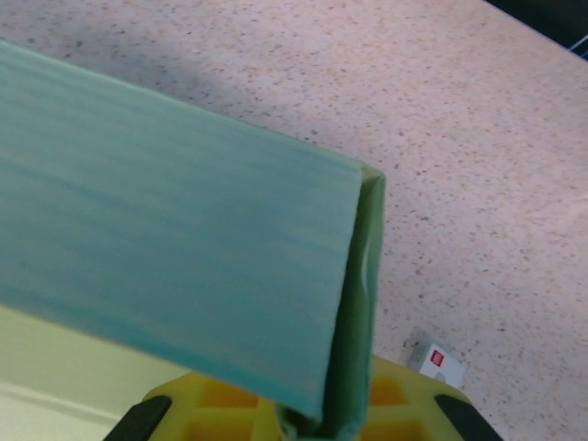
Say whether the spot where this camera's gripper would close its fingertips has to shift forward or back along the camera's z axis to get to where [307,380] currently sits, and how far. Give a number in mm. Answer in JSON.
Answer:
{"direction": "back", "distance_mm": 37}

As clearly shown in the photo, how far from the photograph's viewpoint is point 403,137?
0.299 metres

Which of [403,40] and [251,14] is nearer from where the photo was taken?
[251,14]

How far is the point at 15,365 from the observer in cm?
15.5

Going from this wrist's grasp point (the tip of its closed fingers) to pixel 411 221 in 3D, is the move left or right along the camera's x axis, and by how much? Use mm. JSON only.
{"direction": "right", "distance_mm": 88}

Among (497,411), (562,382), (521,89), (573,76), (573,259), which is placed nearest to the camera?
(497,411)

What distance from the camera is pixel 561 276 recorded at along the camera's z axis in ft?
1.011

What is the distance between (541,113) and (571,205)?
100 mm

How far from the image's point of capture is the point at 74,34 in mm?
239

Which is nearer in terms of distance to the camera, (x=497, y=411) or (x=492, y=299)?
(x=497, y=411)

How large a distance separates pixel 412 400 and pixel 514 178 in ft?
1.073

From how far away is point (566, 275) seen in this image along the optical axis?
0.311m

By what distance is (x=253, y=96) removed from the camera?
0.266m

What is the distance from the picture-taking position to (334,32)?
31.1 centimetres

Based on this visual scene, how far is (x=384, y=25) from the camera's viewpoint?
33.3 centimetres

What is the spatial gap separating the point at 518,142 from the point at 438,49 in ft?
0.389

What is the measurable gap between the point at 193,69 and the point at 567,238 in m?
0.351

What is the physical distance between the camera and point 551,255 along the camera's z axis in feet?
1.023

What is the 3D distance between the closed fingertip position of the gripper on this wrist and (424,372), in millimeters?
168

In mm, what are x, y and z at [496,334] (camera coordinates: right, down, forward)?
(153, 84, 271)

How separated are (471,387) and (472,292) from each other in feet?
0.223

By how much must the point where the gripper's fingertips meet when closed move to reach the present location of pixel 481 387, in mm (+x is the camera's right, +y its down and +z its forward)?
(132, 82, 161)

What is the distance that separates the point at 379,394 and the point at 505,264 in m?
0.271

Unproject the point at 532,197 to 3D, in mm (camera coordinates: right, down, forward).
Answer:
(216, -24, 325)

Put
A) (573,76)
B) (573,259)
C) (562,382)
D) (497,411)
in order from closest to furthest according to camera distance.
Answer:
(497,411) → (562,382) → (573,259) → (573,76)

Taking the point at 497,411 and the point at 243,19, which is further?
the point at 243,19

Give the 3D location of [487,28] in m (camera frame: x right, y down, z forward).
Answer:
(0.205, -0.208, 0.380)
